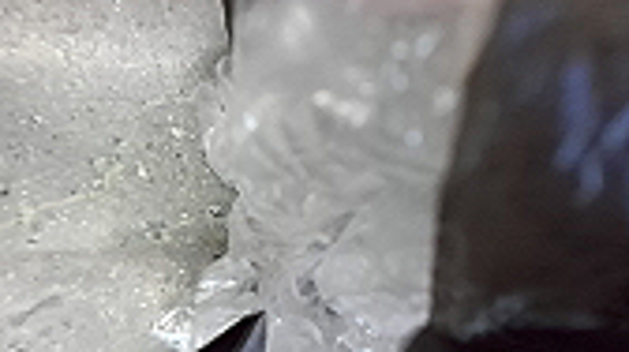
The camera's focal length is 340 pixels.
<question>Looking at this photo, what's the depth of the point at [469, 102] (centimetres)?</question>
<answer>10.4</answer>
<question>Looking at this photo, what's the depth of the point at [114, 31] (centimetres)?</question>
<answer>15.3</answer>
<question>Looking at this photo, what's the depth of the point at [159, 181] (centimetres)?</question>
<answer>16.1</answer>
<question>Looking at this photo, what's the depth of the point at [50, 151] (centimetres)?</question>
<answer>14.8</answer>
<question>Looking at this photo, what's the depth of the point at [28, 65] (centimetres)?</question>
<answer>14.5</answer>
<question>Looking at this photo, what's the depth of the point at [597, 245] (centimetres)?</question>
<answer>8.1</answer>
